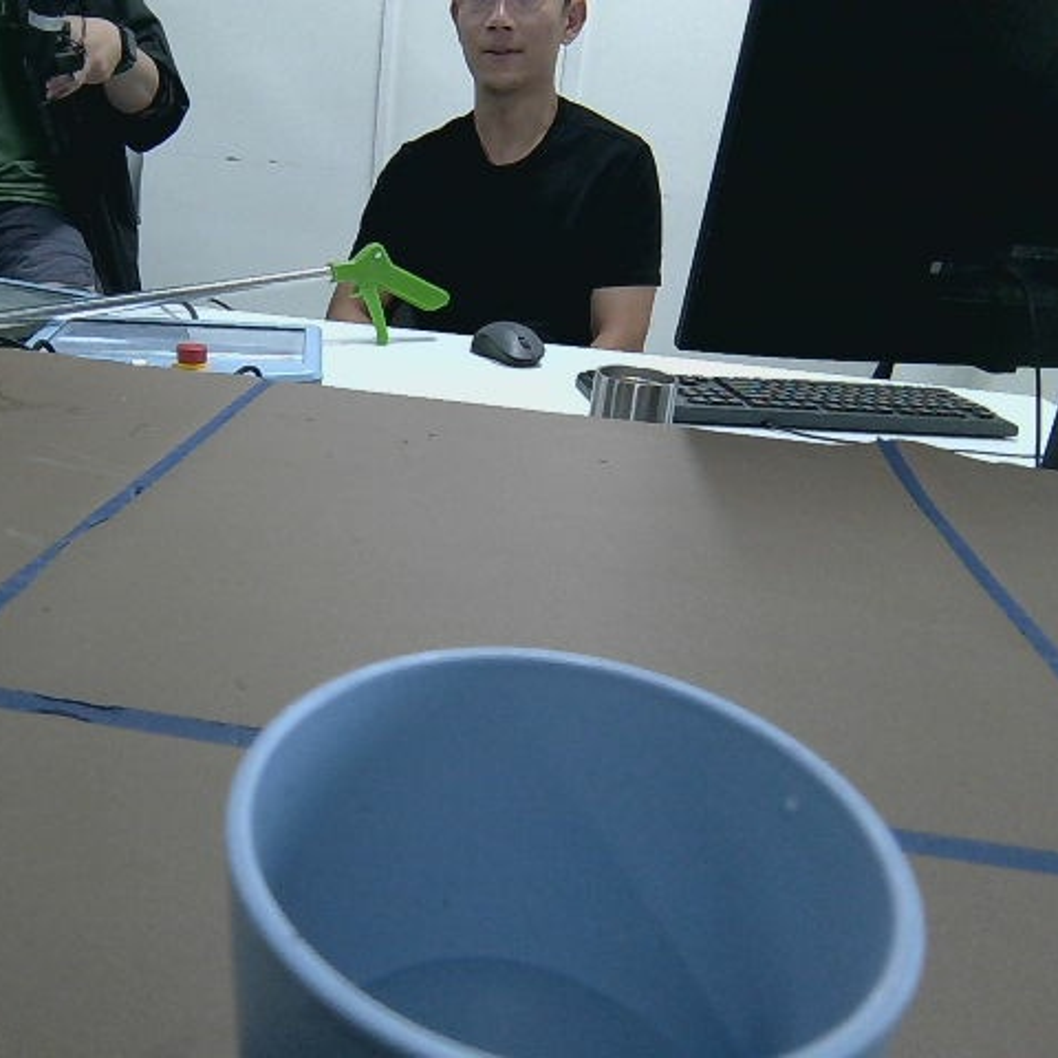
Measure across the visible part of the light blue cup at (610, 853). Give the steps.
Physical size ≈ 7.8 cm
Edges: (230, 853), (900, 853)
Size in pixels = 900 - 230 = 670 px
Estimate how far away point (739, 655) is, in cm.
38.1
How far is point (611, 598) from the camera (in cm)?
41.9
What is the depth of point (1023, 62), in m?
0.662
